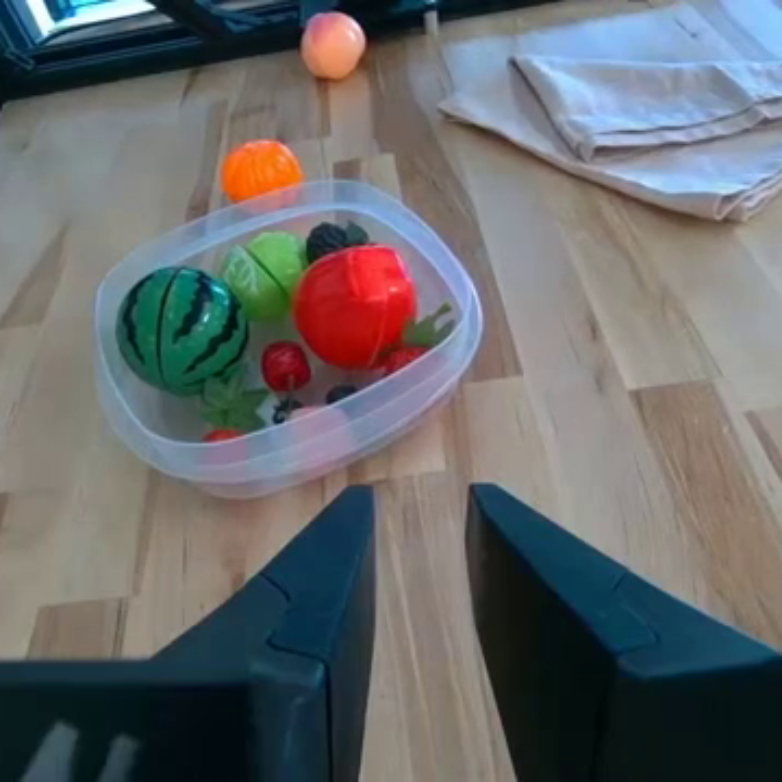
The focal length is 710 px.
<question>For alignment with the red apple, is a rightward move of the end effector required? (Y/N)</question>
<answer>N</answer>
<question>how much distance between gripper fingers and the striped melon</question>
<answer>~21.9 centimeters</answer>
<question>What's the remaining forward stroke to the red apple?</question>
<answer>~20.3 centimeters</answer>
